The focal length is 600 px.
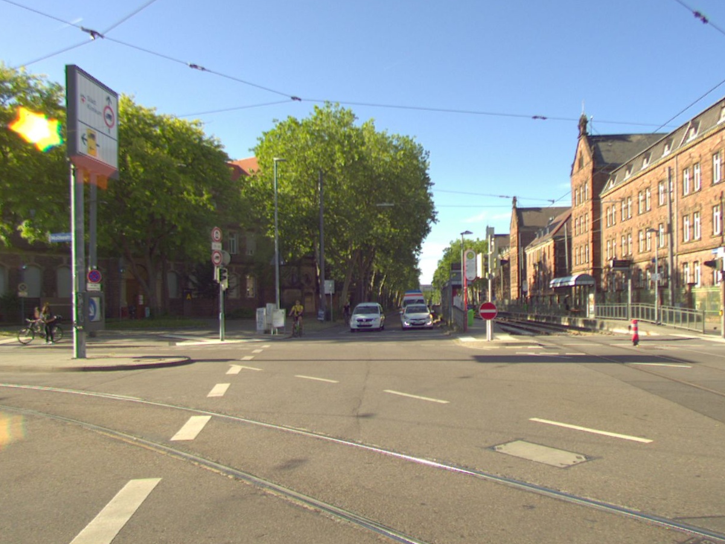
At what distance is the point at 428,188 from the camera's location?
6545 cm

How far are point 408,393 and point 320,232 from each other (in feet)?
117

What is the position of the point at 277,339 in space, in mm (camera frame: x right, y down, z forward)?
(-4262, 3308, 30115)

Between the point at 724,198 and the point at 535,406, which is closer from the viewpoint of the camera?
the point at 535,406

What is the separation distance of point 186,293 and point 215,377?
173 ft

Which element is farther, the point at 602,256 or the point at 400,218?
the point at 602,256

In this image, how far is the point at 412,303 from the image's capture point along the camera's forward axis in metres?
43.4

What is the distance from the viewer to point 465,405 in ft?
28.2

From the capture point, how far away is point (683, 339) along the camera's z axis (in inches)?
964

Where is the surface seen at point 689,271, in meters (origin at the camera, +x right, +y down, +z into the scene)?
(27.00, -0.02, 49.30)

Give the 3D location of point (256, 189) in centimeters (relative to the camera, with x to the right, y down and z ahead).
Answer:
(-766, -583, 4437)

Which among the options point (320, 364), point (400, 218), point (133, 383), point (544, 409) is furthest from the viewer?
point (400, 218)

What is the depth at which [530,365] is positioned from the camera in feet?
47.8

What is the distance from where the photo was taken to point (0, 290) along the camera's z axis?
48979 mm

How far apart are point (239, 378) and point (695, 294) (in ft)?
126

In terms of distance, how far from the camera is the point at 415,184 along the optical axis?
56.1 meters

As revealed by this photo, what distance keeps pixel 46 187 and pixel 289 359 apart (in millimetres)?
18972

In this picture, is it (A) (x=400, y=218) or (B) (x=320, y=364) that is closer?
(B) (x=320, y=364)

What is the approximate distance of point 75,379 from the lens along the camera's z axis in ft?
43.1

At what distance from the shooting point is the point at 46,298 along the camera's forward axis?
51.6 metres

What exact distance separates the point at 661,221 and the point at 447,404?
173 feet

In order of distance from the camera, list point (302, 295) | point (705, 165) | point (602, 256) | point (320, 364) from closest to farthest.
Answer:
1. point (320, 364)
2. point (705, 165)
3. point (302, 295)
4. point (602, 256)

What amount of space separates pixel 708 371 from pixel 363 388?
776 cm
